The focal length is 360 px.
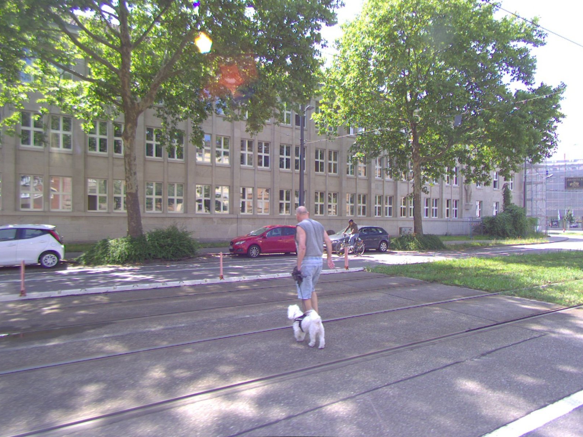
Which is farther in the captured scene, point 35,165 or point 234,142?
point 234,142

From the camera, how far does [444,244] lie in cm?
2267

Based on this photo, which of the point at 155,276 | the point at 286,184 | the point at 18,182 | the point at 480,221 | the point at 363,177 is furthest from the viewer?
the point at 480,221

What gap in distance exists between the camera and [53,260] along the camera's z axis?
12400 mm

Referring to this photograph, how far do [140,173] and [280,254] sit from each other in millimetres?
12473

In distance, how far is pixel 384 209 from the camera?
3512cm

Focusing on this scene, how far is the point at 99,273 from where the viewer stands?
33.2 ft

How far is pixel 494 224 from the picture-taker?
33.5 metres

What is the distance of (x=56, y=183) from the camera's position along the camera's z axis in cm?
2640

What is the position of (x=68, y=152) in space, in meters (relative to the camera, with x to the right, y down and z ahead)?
(-13.33, -3.81, 21.73)

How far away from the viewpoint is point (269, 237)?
54.3ft

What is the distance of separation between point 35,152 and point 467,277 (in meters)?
23.2

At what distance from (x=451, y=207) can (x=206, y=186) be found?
26.3 metres

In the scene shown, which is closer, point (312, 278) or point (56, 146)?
point (312, 278)

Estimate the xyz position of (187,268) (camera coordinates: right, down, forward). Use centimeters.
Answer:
(-321, 151, 1117)

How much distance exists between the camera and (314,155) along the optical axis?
30408 millimetres

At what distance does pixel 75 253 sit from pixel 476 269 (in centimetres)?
1519

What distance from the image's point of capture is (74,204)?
21.6 m

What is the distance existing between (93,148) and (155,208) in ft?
16.6

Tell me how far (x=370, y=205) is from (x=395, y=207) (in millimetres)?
3256

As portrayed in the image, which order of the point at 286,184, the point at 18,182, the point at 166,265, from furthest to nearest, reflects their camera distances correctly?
the point at 286,184 > the point at 18,182 > the point at 166,265

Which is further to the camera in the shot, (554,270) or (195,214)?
(195,214)

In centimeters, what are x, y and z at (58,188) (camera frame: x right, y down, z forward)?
(-1387, -173, 2160)
